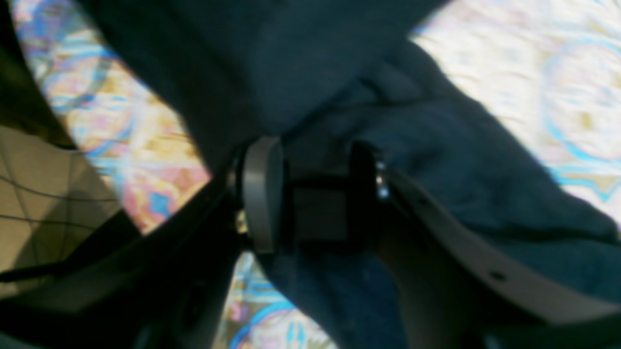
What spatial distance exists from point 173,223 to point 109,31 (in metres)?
0.213

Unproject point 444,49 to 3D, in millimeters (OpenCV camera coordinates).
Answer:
(88, -82, 174)

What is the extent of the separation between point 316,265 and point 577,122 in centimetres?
18.2

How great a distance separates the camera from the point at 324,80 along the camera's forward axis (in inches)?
6.38

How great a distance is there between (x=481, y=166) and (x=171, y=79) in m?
0.207

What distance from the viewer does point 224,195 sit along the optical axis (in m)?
0.080

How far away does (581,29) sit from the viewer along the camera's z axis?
6.54 inches

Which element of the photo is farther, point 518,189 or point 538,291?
point 518,189

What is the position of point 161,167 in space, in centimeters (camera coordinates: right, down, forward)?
(-10.5, -0.5, 18.6)

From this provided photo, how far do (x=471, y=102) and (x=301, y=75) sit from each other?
0.107 m

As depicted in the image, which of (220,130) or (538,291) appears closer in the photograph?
(538,291)

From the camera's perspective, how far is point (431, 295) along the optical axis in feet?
0.221

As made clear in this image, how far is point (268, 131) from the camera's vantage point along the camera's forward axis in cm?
16.3

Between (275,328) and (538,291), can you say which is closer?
(538,291)

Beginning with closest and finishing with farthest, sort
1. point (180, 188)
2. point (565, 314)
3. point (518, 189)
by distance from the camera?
point (565, 314), point (518, 189), point (180, 188)

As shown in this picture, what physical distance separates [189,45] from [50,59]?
124mm

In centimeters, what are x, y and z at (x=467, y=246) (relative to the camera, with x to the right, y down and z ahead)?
(3.6, 1.6, 6.0)

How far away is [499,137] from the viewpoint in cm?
15.9

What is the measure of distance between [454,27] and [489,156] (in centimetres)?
9.1

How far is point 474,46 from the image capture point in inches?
6.81

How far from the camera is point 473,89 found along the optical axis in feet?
0.558

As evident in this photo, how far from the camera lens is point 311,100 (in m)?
0.162

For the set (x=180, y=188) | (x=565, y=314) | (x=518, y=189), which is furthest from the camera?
(x=180, y=188)
